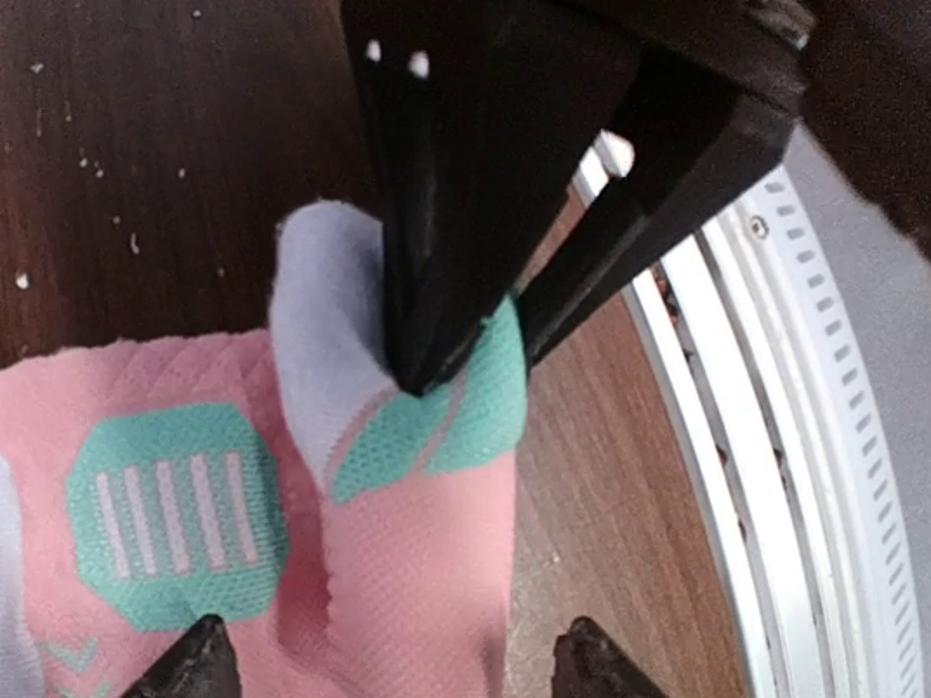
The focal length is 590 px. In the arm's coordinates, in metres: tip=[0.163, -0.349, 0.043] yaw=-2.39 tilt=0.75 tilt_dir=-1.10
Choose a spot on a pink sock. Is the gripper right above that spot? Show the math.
Pink sock: pixel (106, 495)
Where the gripper would land: (396, 650)
Gap right in the image ≈ -0.055 m
Gap up in the image ≈ 0.026 m
Image right, in the arm's axes = (cos(yaw), sin(yaw)) = (cos(-2.39), sin(-2.39)) = (-0.731, -0.683)
Image up, in the arm's axes = (-sin(yaw), cos(yaw)) = (0.683, -0.731)
Move = gap right × image right + gap up × image up = -0.055 × (-0.731, -0.683) + 0.026 × (0.683, -0.731) = (0.058, 0.019) m
New position = tip + move = (0.163, -0.349) + (0.058, 0.019) = (0.221, -0.330) m
Length of the move = √(0.058² + 0.019²) = 0.061 m
Lined up (within 0.02 m)? 0.061 ≥ 0.02, so no
